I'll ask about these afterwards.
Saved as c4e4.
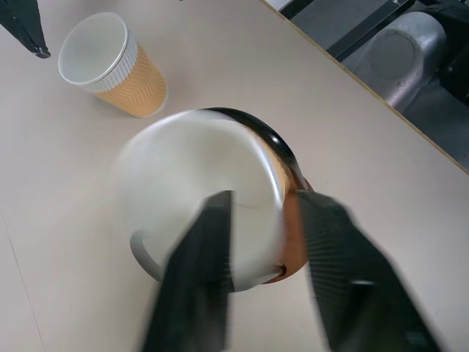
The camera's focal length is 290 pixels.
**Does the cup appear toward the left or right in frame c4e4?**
Left.

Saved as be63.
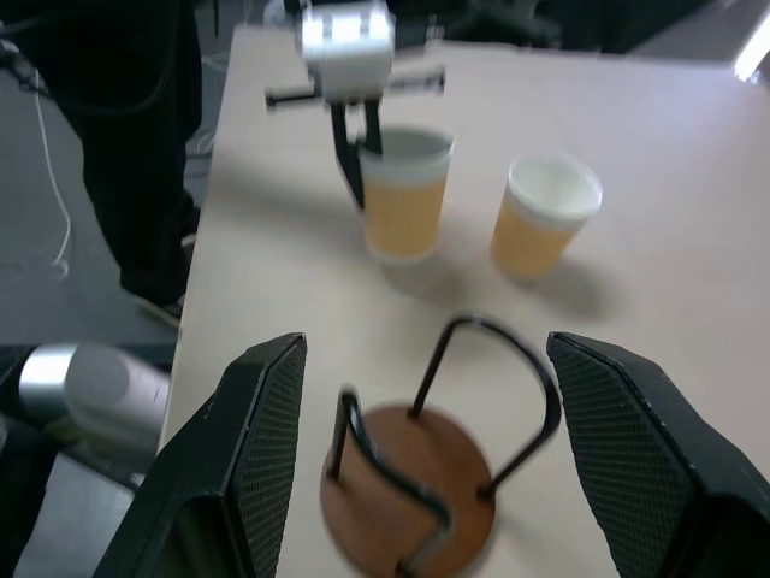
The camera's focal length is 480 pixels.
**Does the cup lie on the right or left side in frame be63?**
Right.

